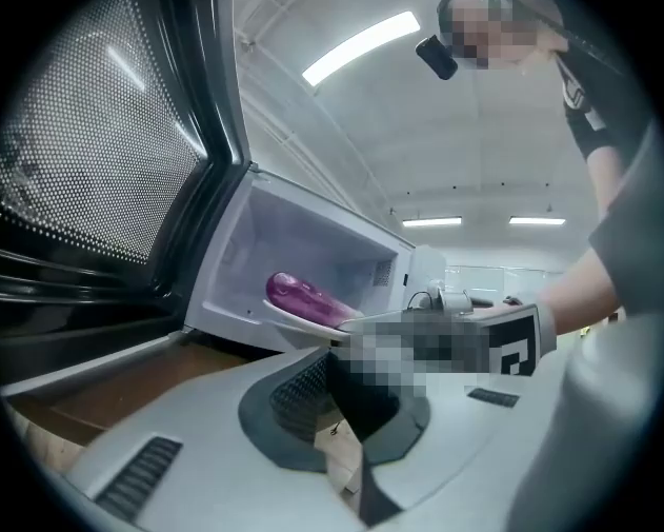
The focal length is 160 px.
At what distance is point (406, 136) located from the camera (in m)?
2.138

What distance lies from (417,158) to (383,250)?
334.1 centimetres

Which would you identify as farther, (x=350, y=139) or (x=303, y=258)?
(x=350, y=139)

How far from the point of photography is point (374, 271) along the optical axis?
0.342 metres

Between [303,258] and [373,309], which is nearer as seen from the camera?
[373,309]

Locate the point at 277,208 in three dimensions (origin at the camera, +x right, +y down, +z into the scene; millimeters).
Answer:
(-89, -94, 241)

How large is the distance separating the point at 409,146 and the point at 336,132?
1.349 meters

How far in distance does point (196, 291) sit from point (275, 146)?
2.923 meters

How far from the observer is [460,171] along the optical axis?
2.321m

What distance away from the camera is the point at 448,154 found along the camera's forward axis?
6.975ft

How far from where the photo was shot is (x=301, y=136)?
7.345 feet

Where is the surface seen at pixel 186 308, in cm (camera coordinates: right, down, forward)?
(-16.8, 4.9, 14.3)

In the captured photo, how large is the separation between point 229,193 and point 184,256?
0.093 m

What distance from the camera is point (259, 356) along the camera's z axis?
0.184 metres

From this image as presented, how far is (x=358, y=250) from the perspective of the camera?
1.119 feet

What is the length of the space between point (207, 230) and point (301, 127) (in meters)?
3.018

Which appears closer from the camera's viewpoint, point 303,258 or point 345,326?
point 345,326

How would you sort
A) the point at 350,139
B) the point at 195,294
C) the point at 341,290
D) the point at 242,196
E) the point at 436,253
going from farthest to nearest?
the point at 350,139
the point at 341,290
the point at 436,253
the point at 242,196
the point at 195,294

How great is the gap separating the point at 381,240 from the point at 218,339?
296 millimetres

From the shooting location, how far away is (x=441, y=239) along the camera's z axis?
3.619m

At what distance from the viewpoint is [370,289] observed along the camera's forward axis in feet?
1.093

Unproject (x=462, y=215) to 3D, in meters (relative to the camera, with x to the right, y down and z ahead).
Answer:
(3.297, -1.278, 3.250)

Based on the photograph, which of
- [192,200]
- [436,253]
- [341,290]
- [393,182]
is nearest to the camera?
[192,200]
